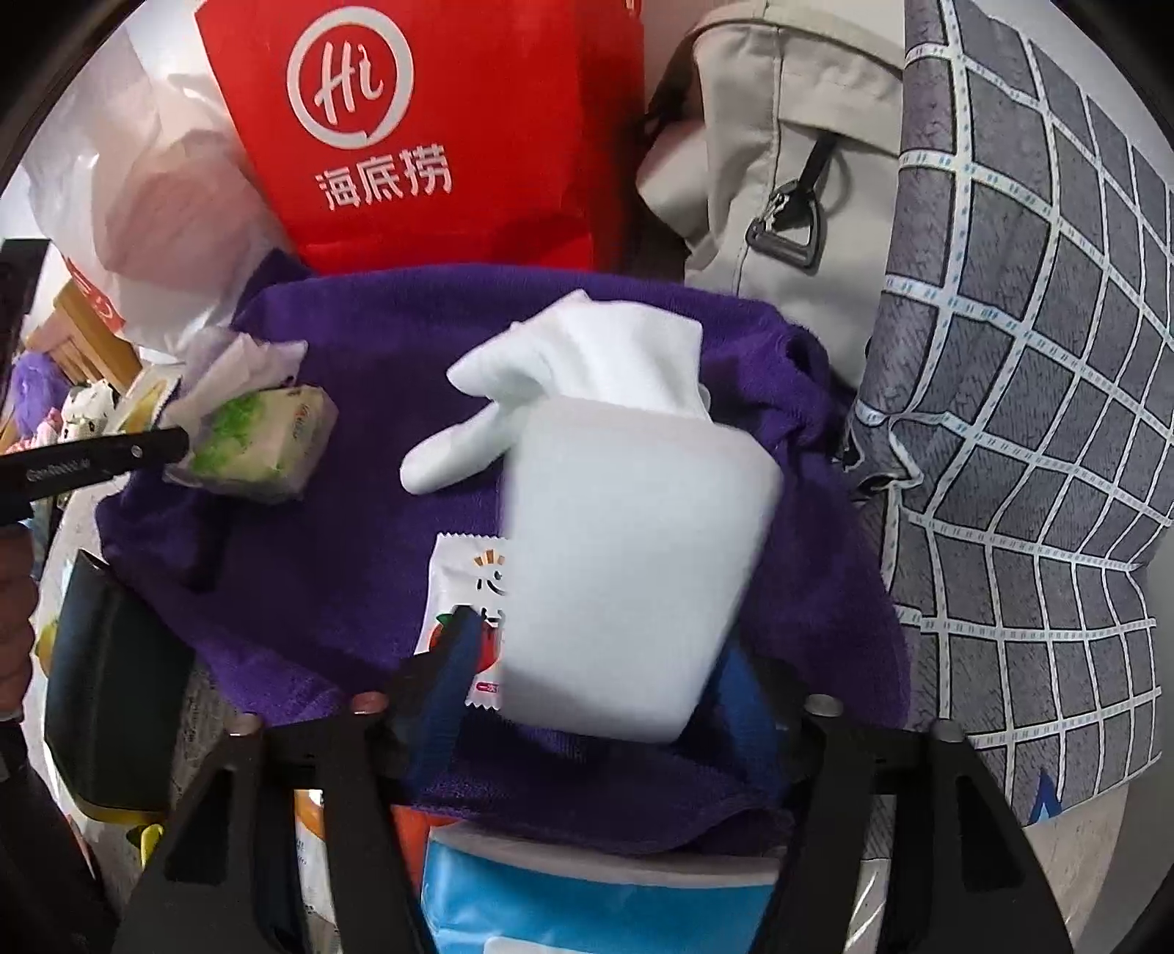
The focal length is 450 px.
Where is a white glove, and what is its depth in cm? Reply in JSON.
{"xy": [613, 352], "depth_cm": 11.6}
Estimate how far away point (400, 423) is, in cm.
19.9
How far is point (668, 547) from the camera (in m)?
0.09
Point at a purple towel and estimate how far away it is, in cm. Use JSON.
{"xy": [312, 610], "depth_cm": 15.3}
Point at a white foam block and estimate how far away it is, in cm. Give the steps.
Position in the image: (637, 518)
Opposite edges: (511, 554), (742, 594)
Size in the image = √((742 - 511)² + (594 - 554)²) = 234 px
Physical size ≈ 4.9 cm
Depth = focal length · physical size / size in the image = 450 · 4.9 / 234 = 9.4 cm
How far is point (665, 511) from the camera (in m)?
0.09
